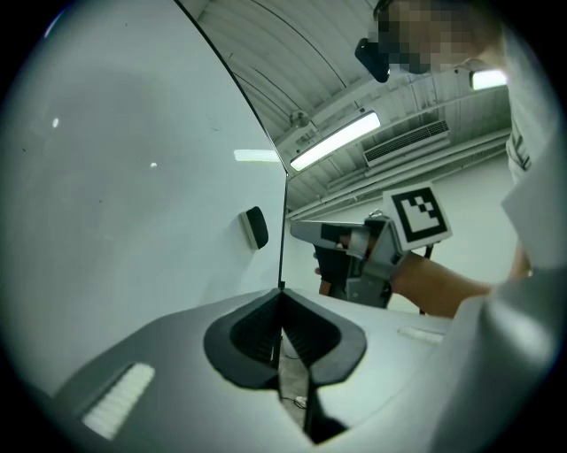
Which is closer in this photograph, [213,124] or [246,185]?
[213,124]

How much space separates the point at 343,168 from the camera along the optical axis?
1.858 metres

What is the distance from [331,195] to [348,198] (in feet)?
0.886

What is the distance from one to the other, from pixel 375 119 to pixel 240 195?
1.416 metres

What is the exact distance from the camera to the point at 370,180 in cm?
158.6

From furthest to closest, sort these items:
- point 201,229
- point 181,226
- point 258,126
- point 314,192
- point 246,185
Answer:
1. point 314,192
2. point 258,126
3. point 246,185
4. point 201,229
5. point 181,226

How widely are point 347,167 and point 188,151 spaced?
2142mm

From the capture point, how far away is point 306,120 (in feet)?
3.202

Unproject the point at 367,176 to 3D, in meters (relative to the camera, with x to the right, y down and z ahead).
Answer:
(1.155, -0.678, 1.605)

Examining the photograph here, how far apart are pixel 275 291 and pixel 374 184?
2127 millimetres

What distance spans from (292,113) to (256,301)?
136.9cm

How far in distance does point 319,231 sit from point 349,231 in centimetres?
3.4

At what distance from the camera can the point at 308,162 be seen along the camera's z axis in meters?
1.460

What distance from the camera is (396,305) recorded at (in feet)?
4.113

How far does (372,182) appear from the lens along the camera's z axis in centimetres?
158.5

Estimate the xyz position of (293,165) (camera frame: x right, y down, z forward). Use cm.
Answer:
(12.8, -73.4, 155.5)

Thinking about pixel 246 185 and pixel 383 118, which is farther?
pixel 383 118

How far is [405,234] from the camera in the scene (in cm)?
9.4

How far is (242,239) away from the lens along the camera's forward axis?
0.311 meters

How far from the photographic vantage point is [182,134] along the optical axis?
16.7 centimetres

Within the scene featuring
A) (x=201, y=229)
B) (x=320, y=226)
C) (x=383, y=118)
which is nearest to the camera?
(x=320, y=226)

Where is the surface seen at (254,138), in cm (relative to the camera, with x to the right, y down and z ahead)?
(-9.1, -28.0, 38.0)

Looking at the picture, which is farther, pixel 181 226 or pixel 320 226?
pixel 181 226
